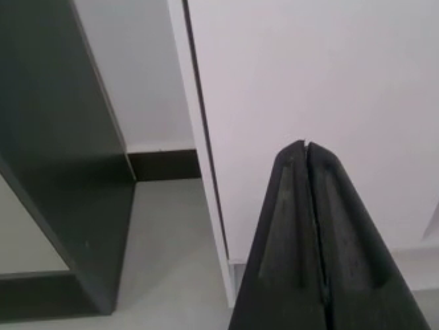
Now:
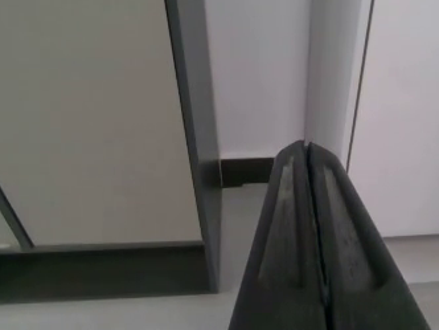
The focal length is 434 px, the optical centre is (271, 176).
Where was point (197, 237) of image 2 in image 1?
[63, 266]
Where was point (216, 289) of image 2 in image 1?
[105, 310]
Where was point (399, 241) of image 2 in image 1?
hidden
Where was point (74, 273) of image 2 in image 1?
out of view
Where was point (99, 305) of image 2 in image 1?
out of view
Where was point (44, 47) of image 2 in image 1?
out of view
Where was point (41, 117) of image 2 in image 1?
out of view
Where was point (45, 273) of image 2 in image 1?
out of view
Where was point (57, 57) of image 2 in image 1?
out of view
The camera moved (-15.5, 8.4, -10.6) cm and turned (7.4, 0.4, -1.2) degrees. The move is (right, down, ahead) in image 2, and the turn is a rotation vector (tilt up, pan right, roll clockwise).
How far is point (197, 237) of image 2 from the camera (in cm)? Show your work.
Same point in image 1: (63, 266)
Lens distortion: small
Corrected for the turn = (63, 266) rotated by (-7.4, -0.4, 1.2) degrees = (49, 322)
Shift in x = 49 − 197 = -148 px
Pixels from centre = 49 − 271 = -222 px
Depth = (focal length × move right − pixels from centre × move ahead) / shift = (434 × (-15.5) − (-222) × (-10.6)) / (-148) = (-6727 − 2353.2) / (-148) = -9080.2 / (-148) = 61.4 cm
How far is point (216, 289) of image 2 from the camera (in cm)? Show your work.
Same point in image 1: (105, 310)
Lens distortion: small
Corrected for the turn = (105, 310) rotated by (-7.4, -0.4, 1.2) degrees = (90, 371)
Shift in x = 90 − 216 = -126 px
Pixels from centre = 90 − 271 = -181 px
Depth = (focal length × move right − pixels from centre × move ahead) / shift = (434 × (-15.5) − (-181) × (-10.6)) / (-126) = (-6727 − 1918.6) / (-126) = -8645.6 / (-126) = 68.6 cm
